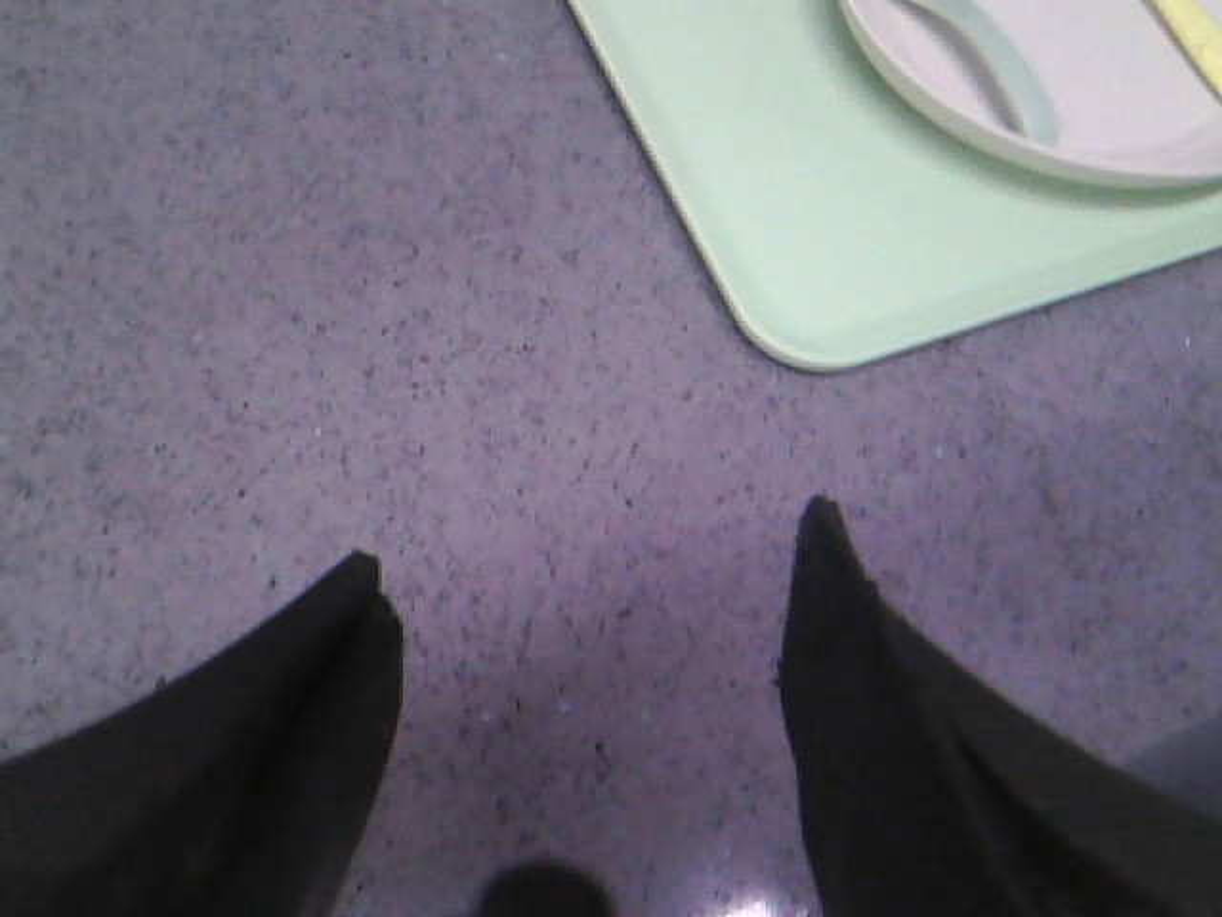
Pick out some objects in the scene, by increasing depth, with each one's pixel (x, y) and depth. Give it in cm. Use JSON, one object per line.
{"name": "light green tray", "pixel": [837, 226], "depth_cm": 36.7}
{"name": "light green utensil", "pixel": [1028, 104], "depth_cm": 40.4}

